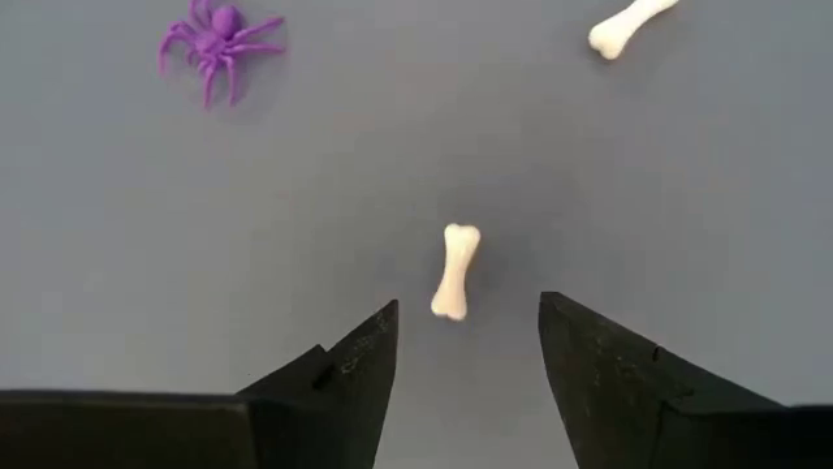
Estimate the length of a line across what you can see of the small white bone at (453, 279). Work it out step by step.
True span: about 2.5 cm
Opposite edges: (447, 316), (464, 225)
Span in pixels = sqrt((464 - 447)^2 + (316 - 225)^2) = 93 px
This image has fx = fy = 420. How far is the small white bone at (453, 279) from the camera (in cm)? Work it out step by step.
Depth = focal length * true span / span in pixels = 420 * 2.5 / 93 = 11.3 cm
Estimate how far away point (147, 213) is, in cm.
12.1
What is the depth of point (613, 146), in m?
0.11
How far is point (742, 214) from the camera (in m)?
0.11
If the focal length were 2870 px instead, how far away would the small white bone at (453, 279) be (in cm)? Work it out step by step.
Depth = focal length * true span / span in pixels = 2870 * 2.5 / 93 = 77.2 cm
